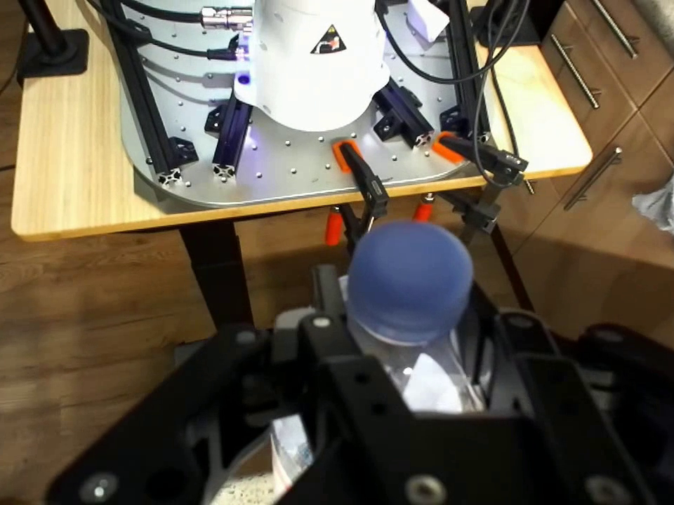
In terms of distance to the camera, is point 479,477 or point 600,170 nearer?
point 479,477

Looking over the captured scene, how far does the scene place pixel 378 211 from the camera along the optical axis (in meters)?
0.566

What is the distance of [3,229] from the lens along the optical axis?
4.935ft

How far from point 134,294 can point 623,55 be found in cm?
128.9

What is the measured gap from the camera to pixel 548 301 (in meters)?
1.361

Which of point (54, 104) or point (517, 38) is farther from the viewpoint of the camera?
point (517, 38)

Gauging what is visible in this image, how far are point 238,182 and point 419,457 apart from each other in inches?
20.69

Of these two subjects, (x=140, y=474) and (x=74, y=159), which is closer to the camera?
(x=140, y=474)

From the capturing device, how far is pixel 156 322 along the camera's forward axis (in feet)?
4.641

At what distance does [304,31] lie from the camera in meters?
0.484

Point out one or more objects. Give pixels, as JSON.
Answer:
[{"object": "cap", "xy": [409, 280]}]

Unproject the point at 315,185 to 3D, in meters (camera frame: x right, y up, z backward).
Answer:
(-0.025, 0.076, -0.585)

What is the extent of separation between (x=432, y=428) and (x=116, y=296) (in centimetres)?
150.1

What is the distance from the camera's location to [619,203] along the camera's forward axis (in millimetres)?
1044

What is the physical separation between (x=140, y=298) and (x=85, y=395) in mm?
295

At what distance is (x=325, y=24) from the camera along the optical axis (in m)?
0.479

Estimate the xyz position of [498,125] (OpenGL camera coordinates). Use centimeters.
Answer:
(19.9, 15.8, -65.6)

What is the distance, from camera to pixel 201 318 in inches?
56.37
